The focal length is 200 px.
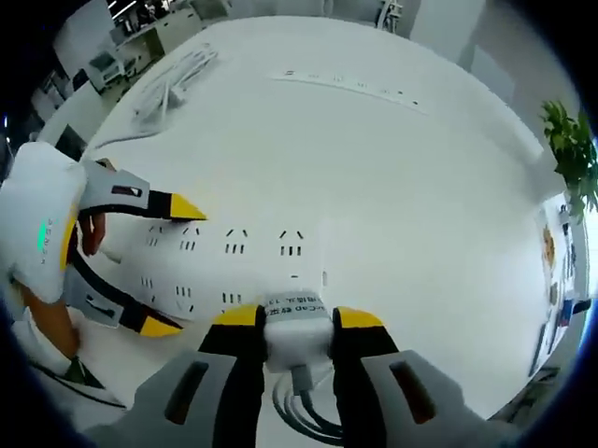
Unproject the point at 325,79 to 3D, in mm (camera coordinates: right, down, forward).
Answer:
(47, -246, 272)

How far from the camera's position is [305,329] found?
3.23 inches

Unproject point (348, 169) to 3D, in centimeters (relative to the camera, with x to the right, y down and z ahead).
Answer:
(5.6, -6.0, 21.2)

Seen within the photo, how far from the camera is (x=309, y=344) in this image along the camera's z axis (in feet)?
0.27

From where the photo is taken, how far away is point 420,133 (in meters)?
0.24

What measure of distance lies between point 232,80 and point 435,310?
1.500 ft

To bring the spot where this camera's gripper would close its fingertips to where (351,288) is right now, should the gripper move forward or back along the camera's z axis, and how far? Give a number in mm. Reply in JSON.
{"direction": "forward", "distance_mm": 44}

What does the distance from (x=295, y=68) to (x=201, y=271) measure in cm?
36.2

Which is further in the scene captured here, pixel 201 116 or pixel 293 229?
pixel 201 116

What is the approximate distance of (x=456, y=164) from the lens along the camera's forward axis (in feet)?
0.74

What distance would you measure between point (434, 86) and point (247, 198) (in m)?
0.50

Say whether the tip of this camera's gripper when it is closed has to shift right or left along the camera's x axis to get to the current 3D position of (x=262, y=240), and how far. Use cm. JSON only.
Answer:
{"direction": "left", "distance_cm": 4.5}

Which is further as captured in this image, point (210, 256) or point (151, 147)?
point (151, 147)

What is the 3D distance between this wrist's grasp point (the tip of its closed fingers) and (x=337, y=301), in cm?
4.9

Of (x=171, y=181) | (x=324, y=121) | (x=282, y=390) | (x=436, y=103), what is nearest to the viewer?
(x=282, y=390)

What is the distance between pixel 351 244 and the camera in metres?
0.19

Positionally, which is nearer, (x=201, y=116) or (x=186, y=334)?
(x=186, y=334)

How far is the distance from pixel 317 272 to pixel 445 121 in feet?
1.18

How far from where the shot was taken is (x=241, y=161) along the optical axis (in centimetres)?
21.4

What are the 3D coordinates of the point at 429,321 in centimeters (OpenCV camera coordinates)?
(14.2, 10.7, 15.9)

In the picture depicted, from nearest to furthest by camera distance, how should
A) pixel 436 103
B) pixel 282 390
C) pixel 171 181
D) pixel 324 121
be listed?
pixel 282 390 < pixel 171 181 < pixel 324 121 < pixel 436 103

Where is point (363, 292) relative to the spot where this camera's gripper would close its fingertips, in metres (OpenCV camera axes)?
(0.050, 0.011, 0.043)

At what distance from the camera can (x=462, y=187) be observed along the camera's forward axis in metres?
0.21

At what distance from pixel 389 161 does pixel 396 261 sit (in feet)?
0.40

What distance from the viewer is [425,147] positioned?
9.05 inches

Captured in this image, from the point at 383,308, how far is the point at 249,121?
0.892 ft

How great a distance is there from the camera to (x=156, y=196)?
136mm
